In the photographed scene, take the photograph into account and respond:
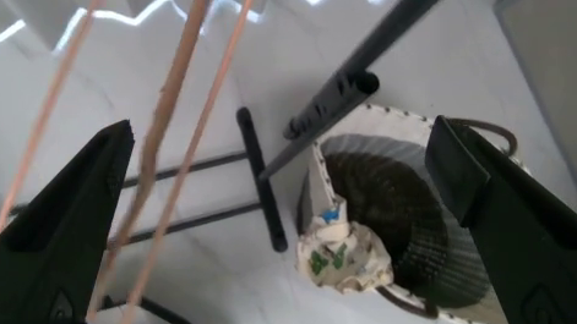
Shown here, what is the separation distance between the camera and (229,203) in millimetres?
1088

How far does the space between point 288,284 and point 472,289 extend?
0.440 m

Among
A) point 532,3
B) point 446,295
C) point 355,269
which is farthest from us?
point 532,3

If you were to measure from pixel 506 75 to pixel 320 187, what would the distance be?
0.985 meters

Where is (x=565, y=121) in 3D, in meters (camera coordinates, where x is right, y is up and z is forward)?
(0.838, 0.126, 1.291)

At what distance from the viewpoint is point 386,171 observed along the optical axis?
1055 millimetres

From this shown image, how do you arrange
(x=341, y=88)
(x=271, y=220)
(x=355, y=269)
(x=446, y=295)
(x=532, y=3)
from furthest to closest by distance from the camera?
(x=532, y=3)
(x=271, y=220)
(x=446, y=295)
(x=355, y=269)
(x=341, y=88)

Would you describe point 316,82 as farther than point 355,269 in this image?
Yes

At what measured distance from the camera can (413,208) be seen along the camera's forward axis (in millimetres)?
1075

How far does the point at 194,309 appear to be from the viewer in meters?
1.035

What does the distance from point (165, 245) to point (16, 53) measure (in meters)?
0.678

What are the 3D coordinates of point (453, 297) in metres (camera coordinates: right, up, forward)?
(0.343, -0.284, 0.892)

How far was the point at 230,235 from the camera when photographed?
1.077m

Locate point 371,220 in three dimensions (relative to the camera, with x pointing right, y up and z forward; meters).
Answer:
(0.216, -0.155, 1.104)

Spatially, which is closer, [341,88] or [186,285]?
[341,88]

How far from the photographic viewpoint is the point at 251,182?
110.9 cm

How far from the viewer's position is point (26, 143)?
100.9cm

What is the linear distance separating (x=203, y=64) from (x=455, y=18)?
84.5 centimetres

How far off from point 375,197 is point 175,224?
0.538m

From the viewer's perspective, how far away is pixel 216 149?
3.638ft

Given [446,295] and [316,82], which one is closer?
[446,295]

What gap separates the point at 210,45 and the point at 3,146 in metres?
0.629

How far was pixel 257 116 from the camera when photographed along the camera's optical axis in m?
1.149
